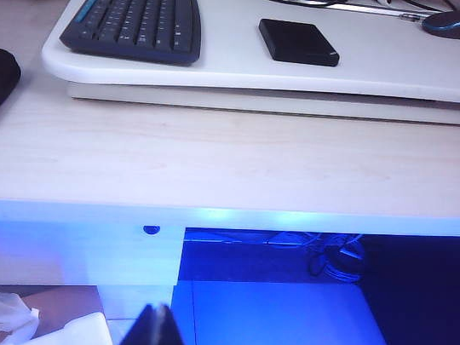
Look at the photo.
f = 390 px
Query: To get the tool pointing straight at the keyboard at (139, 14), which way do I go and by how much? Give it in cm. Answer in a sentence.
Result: Lining up the fingers on the keyboard at (139, 14) means moving them 6cm to the left and 0cm up.
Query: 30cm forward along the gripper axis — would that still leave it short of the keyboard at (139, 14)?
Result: yes
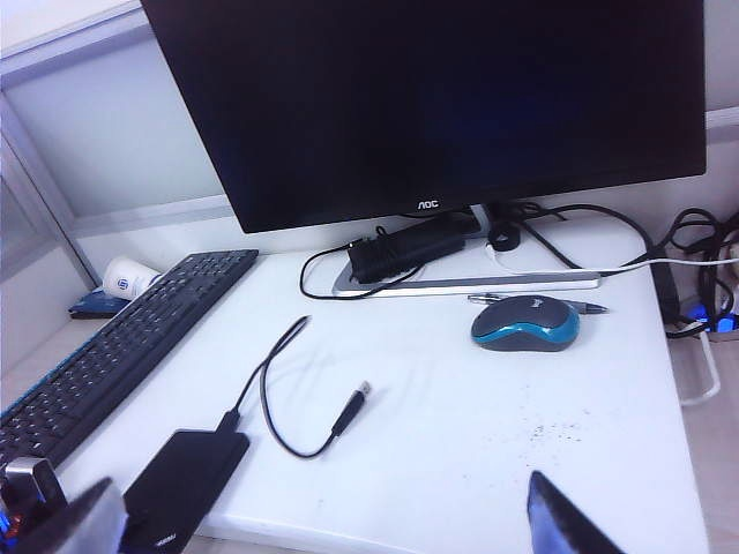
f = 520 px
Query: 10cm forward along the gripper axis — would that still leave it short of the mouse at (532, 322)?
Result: yes
